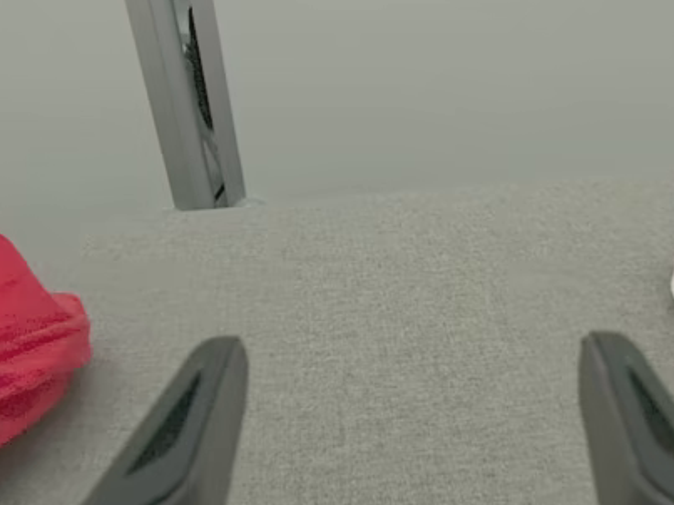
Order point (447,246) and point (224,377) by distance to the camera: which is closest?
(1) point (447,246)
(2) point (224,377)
(2)
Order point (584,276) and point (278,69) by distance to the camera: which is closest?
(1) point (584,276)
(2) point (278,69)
(1)
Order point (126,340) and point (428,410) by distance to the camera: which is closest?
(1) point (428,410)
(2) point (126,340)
(1)
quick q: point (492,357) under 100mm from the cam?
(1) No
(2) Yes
(1)
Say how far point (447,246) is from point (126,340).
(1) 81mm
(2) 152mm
(2)
